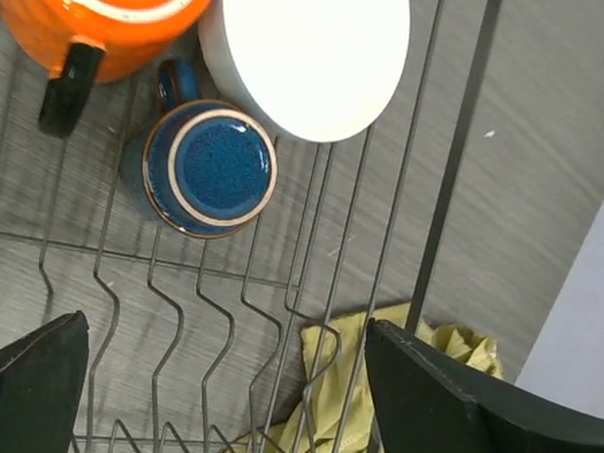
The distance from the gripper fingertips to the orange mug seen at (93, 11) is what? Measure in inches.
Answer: 5.0
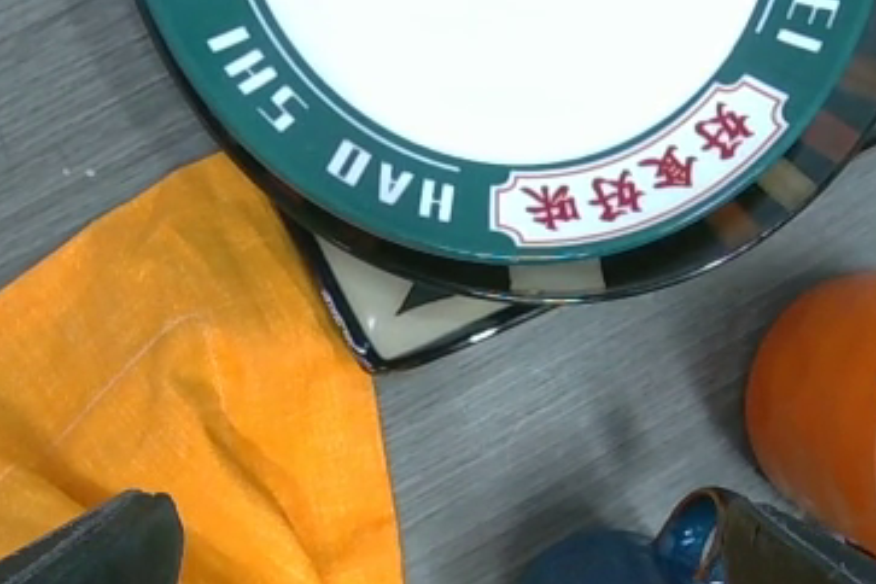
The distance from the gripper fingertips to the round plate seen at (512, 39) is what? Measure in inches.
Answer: 6.2
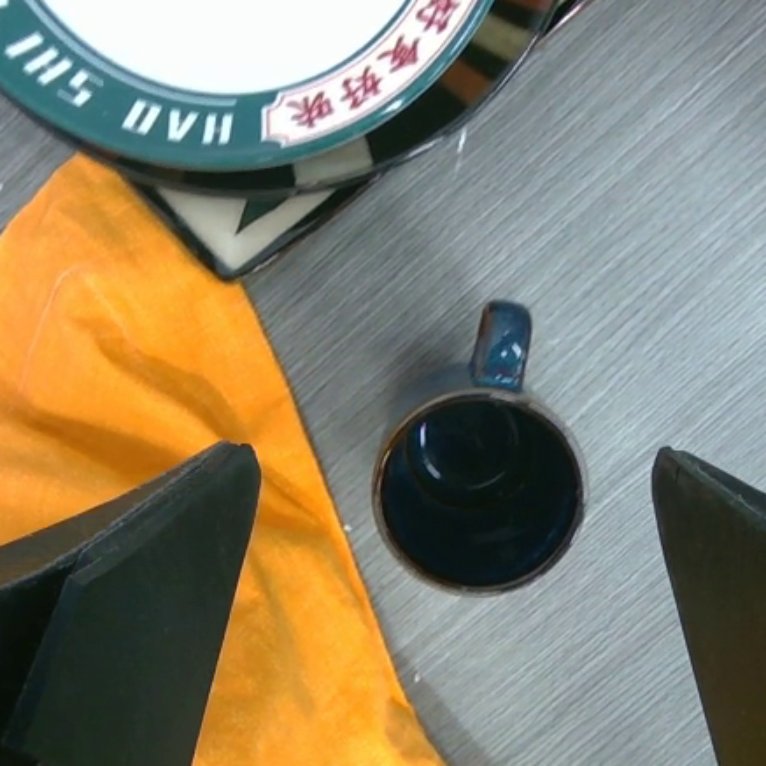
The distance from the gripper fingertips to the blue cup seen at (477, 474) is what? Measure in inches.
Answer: 4.8
